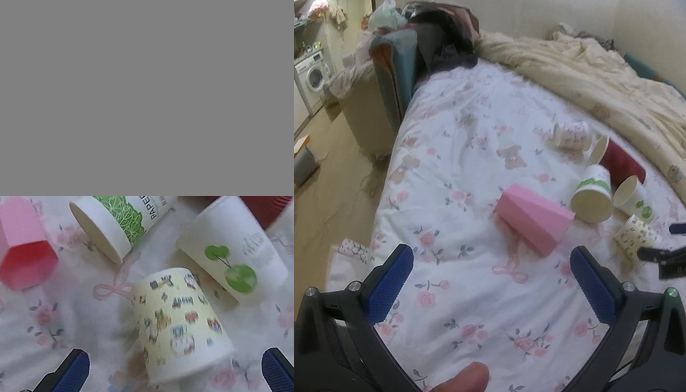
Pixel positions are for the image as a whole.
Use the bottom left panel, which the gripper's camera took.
The yellow cartoon-print cup @ (181, 326) is approximately 2.2 in in width.
As the crow flies, the pink faceted cup @ (22, 245) to the yellow cartoon-print cup @ (181, 326) is 5.8 in.
Between the yellow cartoon-print cup @ (181, 326) and the green-leaf paper cup @ (125, 212), the greater distance from the camera belongs to the green-leaf paper cup.
